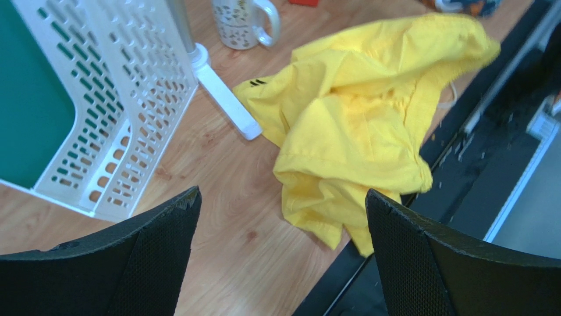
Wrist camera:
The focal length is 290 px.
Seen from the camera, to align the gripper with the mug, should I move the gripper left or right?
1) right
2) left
2
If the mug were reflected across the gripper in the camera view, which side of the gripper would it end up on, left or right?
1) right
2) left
1
